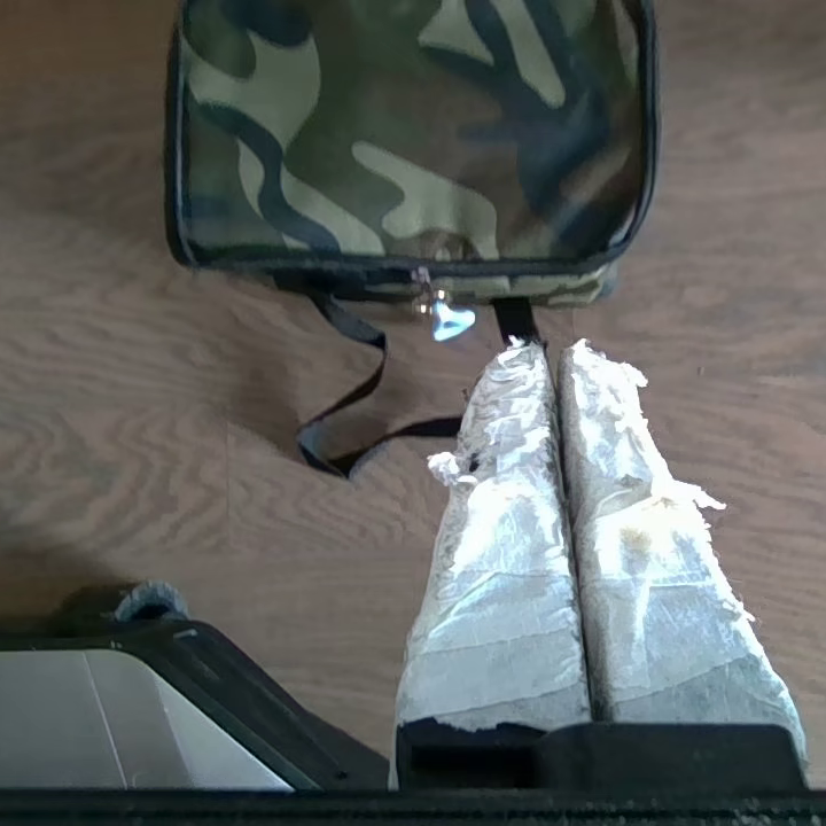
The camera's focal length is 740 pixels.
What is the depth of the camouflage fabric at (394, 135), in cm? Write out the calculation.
Physical size: about 30.2 cm
Opposite edges: (171, 135), (645, 135)
Size in the image = 645 - 171 = 474 px
Distance from the camera = focal length * physical size / size in the image = 740 * 30.2 / 474 = 47.1 cm
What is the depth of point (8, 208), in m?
0.673
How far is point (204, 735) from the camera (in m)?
0.369
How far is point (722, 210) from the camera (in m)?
0.615
